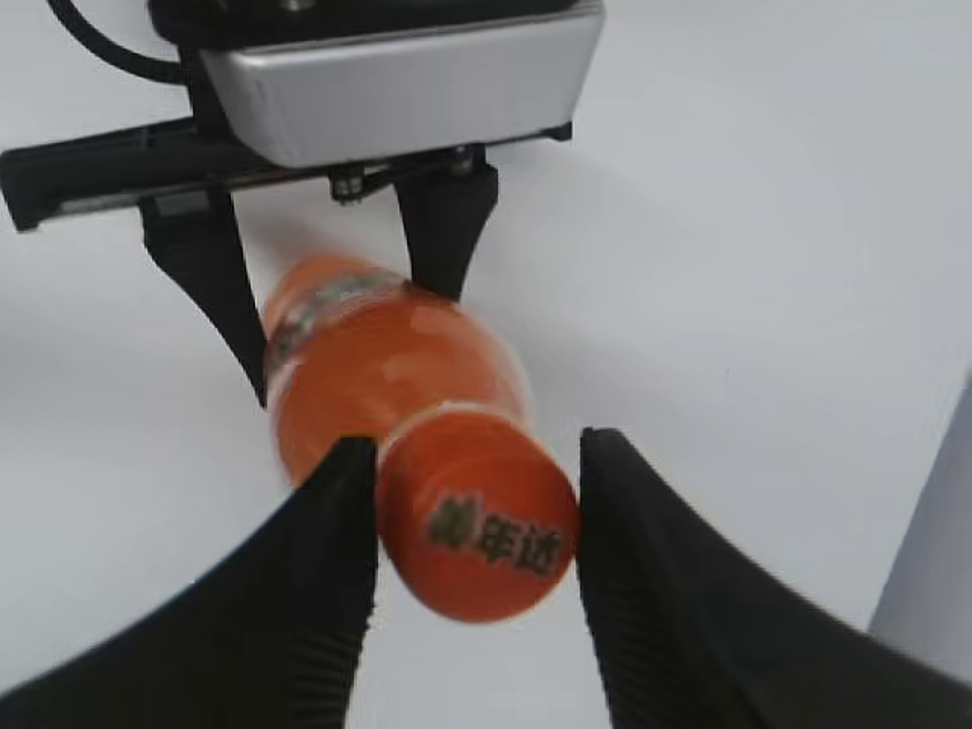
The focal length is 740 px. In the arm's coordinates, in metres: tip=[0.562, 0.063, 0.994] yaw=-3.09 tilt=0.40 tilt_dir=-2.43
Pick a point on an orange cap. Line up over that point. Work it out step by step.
Orange cap: pixel (477, 508)
Going straight down, the gripper lands at: (482, 492)
Gap right in the image ≈ -0.004 m
Gap up in the image ≈ 0.001 m
Image right, in the arm's axes = (cos(yaw), sin(yaw)) = (cos(-3.09), sin(-3.09)) = (-0.999, -0.052)
Image up, in the arm's axes = (-sin(yaw), cos(yaw)) = (0.052, -0.999)
Move = gap right · image right + gap up · image up = -0.004 · (-0.999, -0.052) + 0.001 · (0.052, -0.999) = (0.004, -0.001) m
Target = tip + move = (0.562, 0.063) + (0.004, -0.001) = (0.566, 0.062) m
Distance to move = √(0.004² + (-0.001)²) = 0.004 m
Lined up before moving (within 0.02 m)? 0.004 < 0.02, so yes
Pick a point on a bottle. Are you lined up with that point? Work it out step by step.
Bottle: pixel (375, 357)
Going straight down, the gripper lands at: (482, 492)
Gap right in the image ≈ -0.007 m
Gap up in the image ≈ 0.012 m
Image right, in the arm's axes = (cos(yaw), sin(yaw)) = (cos(-3.09), sin(-3.09)) = (-0.999, -0.052)
Image up, in the arm's axes = (-sin(yaw), cos(yaw)) = (0.052, -0.999)
Move = gap right · image right + gap up · image up = -0.007 · (-0.999, -0.052) + 0.012 · (0.052, -0.999) = (0.008, -0.012) m
Target = tip + move = (0.562, 0.063) + (0.008, -0.012) = (0.570, 0.051) m
Distance to move = √(0.008² + (-0.012)²) = 0.014 m
Lined up (within 0.02 m)? 0.014 < 0.02, so yes
